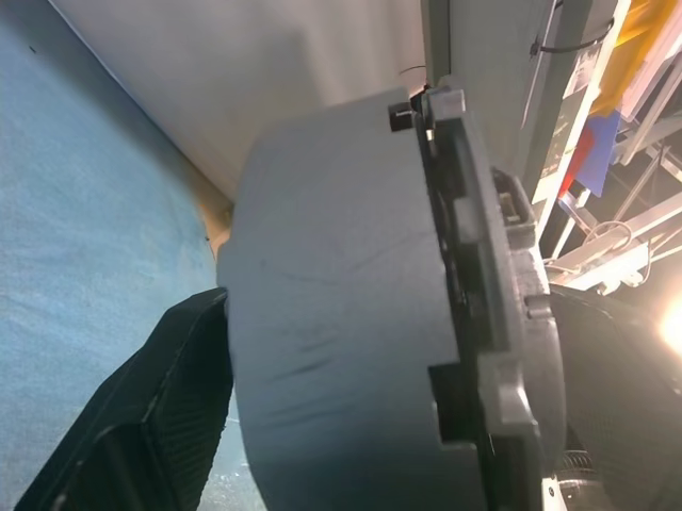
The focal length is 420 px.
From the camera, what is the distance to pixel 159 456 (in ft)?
0.21

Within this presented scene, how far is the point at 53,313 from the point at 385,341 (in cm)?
21.8

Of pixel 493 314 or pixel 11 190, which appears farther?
pixel 11 190

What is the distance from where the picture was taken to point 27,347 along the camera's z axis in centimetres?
18.7

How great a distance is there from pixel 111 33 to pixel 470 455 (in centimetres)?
61.5

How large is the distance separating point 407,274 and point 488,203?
1.7 cm

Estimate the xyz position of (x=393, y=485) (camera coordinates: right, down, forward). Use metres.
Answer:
(0.008, 0.034, 0.063)

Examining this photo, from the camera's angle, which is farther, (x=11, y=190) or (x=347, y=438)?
(x=11, y=190)

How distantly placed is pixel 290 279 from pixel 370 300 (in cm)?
1.4

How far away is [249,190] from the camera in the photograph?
80 millimetres

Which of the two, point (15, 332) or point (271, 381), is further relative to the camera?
point (15, 332)

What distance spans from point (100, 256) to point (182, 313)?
0.25 m

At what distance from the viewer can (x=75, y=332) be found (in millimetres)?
221

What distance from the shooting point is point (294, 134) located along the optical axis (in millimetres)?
85

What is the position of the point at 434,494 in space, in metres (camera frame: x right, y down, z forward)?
(0.013, 0.035, 0.062)

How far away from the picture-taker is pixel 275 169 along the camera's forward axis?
8.1 cm

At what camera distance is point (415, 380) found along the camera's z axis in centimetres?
6.1

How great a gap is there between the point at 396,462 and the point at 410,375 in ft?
0.04

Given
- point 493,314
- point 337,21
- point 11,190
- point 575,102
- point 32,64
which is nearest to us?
point 493,314

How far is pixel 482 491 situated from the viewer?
6.2cm

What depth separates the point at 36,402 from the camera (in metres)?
0.18

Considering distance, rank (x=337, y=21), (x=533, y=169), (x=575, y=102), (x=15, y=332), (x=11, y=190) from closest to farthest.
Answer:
(x=15, y=332) → (x=11, y=190) → (x=575, y=102) → (x=533, y=169) → (x=337, y=21)

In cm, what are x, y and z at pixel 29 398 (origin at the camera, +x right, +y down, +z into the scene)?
(-13.2, 5.8, 17.4)
